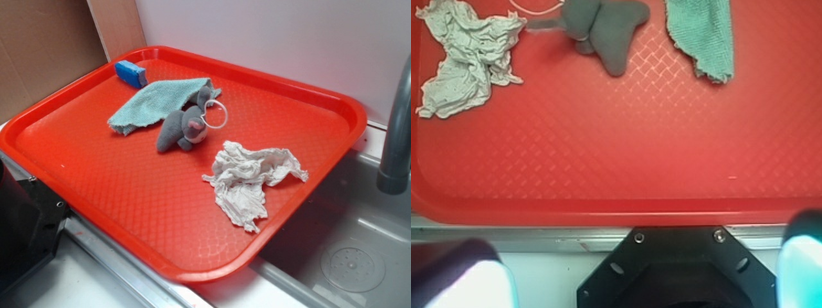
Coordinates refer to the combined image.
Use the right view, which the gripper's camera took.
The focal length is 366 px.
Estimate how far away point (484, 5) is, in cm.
28.2
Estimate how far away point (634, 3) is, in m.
0.265
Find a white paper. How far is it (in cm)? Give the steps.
Pixel: (465, 55)
Edge pixels: (470, 5), (470, 108)
Apparent span = 108 - 5 = 103 px
Actual span ~ 7.9 cm
Depth = focal length * actual span / apparent span = 366 * 7.9 / 103 = 28.1 cm
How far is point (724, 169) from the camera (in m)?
0.278
